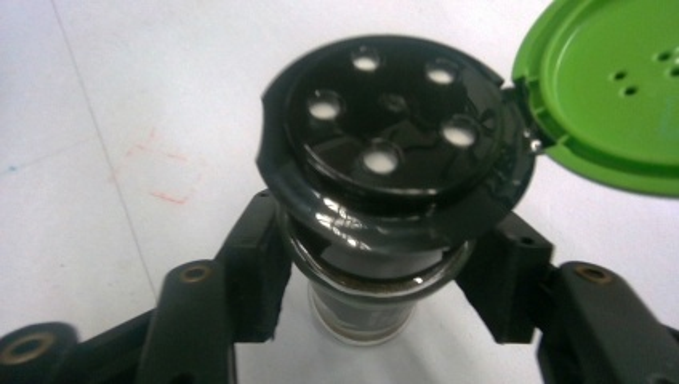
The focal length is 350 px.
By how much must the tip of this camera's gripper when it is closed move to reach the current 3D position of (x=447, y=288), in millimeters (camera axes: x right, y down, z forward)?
(35, 33, 27)

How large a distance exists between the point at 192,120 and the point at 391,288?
0.162m

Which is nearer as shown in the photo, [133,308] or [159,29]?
[133,308]

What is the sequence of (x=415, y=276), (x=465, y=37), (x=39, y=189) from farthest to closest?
(x=465, y=37) → (x=39, y=189) → (x=415, y=276)

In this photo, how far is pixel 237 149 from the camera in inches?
6.96

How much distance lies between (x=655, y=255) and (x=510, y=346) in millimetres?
78

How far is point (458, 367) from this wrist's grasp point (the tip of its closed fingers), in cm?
6.8

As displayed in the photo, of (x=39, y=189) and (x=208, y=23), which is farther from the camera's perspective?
(x=208, y=23)

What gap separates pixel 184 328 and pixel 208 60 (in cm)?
19.7

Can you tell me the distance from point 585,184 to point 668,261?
0.043 metres

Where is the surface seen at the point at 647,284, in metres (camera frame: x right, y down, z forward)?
(0.124, 0.037, 0.139)

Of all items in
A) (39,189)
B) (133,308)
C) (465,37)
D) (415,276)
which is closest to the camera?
(415,276)

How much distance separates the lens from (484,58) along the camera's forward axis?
0.208m

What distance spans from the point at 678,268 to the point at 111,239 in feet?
0.787

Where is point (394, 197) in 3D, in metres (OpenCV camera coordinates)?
(0.007, 0.001, 0.045)

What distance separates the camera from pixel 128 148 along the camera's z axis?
179 millimetres

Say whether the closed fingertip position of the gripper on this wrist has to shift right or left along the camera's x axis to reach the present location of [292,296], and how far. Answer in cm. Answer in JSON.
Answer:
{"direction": "left", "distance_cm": 2.7}

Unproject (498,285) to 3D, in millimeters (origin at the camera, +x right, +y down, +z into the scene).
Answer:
(34, 20, 74)

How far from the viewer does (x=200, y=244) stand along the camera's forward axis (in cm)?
15.1

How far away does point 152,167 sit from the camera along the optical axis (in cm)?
17.2

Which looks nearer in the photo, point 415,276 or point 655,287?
point 415,276

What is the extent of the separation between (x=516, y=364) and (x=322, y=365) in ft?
0.231

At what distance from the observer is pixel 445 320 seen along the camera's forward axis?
0.438 ft

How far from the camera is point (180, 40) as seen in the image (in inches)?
8.70

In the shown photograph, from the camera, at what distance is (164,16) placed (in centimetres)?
23.4

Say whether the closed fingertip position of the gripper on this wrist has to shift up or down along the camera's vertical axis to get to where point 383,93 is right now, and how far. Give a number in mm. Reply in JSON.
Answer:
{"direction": "up", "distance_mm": 21}

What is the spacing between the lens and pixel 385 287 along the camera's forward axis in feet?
0.205
